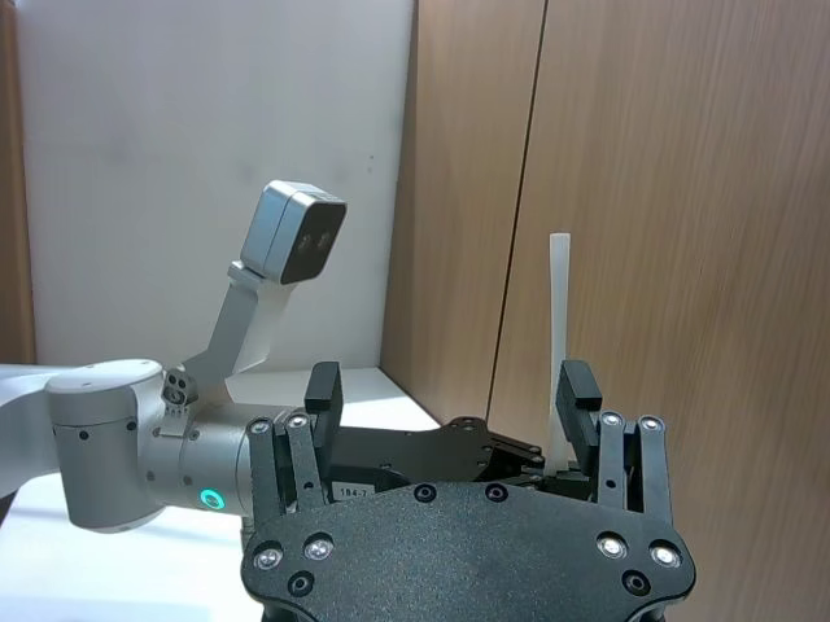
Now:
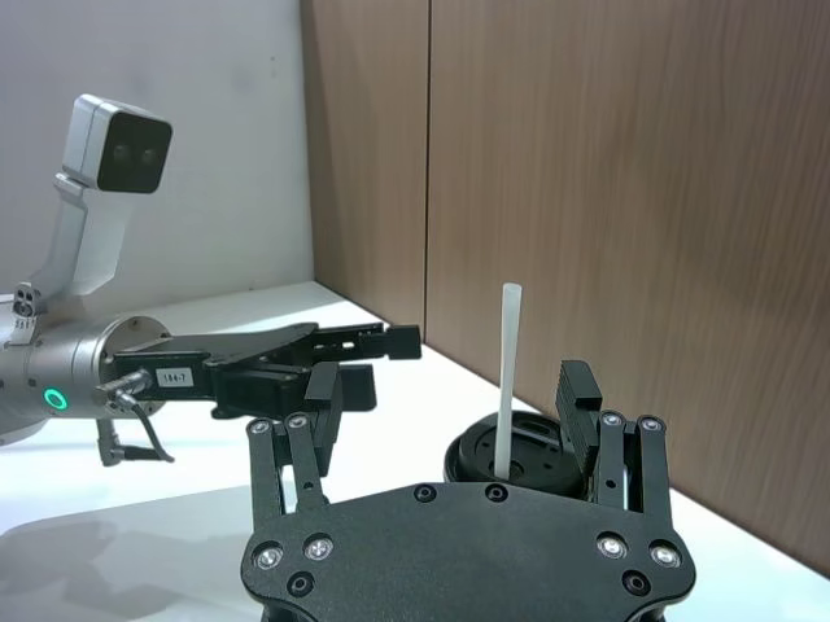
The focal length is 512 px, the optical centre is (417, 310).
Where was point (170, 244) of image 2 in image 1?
hidden
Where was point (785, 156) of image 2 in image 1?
out of view
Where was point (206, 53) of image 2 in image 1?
[311, 148]
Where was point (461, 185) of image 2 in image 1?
[538, 307]
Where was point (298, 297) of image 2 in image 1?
[362, 383]
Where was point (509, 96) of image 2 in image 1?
[597, 230]
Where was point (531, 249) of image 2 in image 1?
[605, 388]
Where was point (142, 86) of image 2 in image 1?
[249, 173]
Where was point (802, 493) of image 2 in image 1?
out of view
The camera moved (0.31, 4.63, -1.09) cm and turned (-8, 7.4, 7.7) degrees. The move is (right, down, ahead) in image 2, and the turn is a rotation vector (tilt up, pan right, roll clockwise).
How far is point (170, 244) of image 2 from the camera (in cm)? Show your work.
Same point in image 1: hidden, so can't triangulate
Estimated depth: about 81.6 cm
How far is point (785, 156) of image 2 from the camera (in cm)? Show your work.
Same point in image 1: out of view, so can't triangulate
Estimated depth: about 31.8 cm
